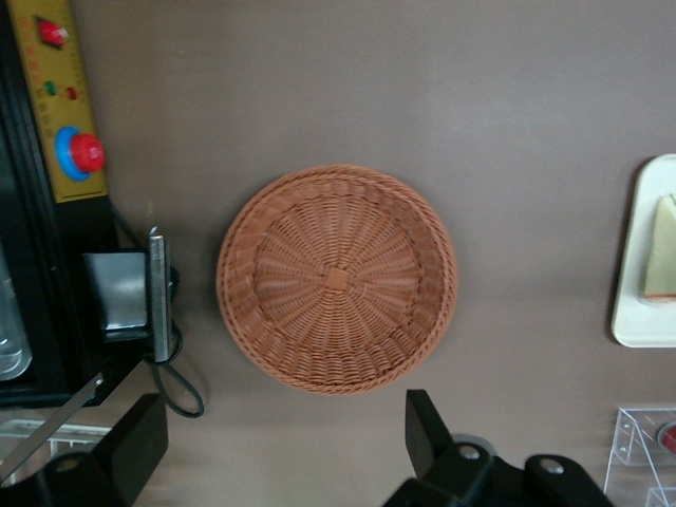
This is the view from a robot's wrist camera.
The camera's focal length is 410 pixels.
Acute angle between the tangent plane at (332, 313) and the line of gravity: 86°
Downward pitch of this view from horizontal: 76°
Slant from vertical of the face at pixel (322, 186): 38°
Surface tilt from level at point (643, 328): 1°
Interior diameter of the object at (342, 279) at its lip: 27 centimeters
